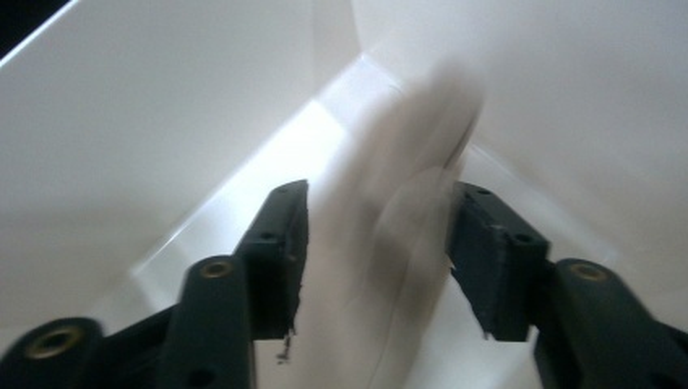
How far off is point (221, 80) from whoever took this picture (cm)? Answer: Point (221, 80) sits about 18.9 cm away.
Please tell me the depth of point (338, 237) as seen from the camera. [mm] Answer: The camera is 221 mm from point (338, 237).
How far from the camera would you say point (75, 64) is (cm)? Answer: I'd say 13.4 cm.
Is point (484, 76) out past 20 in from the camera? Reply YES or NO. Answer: NO
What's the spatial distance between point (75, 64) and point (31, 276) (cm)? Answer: Straight line: 12.5 cm.
